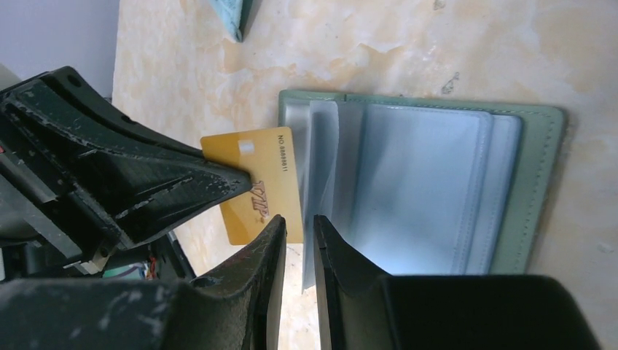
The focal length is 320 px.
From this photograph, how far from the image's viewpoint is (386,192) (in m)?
0.167

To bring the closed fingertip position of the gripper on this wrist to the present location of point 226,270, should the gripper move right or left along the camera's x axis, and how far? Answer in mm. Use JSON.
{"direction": "left", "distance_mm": 18}

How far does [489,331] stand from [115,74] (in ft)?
2.032

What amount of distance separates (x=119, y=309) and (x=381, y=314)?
0.101ft

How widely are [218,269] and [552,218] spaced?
12.6 cm

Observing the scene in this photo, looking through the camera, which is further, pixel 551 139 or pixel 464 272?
pixel 464 272

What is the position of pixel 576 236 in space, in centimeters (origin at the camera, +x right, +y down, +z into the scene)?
(10.1, 2.2, 11.7)

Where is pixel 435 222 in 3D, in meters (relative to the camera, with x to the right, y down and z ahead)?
(0.059, 0.022, 0.148)

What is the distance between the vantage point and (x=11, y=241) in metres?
0.176

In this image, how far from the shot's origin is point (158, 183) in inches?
7.31

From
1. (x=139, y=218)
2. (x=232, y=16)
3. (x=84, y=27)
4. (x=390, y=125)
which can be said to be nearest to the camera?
(x=390, y=125)

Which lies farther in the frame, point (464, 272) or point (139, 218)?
point (139, 218)

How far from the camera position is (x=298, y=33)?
20.9 cm

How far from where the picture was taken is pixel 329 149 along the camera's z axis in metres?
0.169

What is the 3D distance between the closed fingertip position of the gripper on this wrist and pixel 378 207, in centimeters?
4.7

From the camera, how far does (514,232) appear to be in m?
0.126

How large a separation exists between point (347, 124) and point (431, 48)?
54 millimetres

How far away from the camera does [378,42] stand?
168 mm

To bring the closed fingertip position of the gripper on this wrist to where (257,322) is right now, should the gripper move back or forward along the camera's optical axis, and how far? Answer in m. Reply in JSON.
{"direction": "back", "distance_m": 0.071}

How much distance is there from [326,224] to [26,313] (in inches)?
4.09

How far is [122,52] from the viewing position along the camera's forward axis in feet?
1.575

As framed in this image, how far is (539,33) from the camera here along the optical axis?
11.9 centimetres

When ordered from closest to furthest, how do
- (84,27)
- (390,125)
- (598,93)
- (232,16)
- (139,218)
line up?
(598,93) → (390,125) → (139,218) → (232,16) → (84,27)

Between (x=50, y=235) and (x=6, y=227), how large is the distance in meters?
0.030

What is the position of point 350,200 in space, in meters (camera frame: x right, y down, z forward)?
(0.024, 0.014, 0.182)

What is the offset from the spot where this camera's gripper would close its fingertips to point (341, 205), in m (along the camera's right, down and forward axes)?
(0.022, -0.004, 0.032)

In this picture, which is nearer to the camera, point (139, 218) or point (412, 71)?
point (412, 71)
